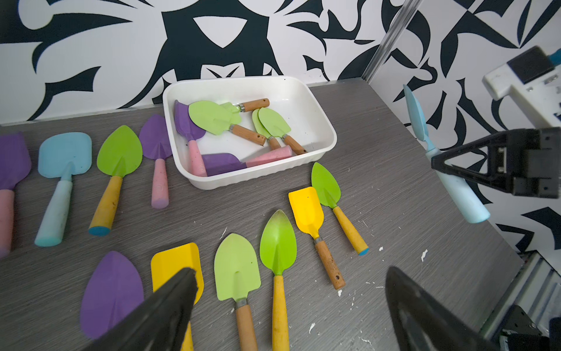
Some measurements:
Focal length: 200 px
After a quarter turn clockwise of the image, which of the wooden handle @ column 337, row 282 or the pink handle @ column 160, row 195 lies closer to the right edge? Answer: the pink handle
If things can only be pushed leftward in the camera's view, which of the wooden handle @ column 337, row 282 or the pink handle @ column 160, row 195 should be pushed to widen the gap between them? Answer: the pink handle
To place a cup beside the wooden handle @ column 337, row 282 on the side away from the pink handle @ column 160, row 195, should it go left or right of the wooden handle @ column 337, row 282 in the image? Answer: right
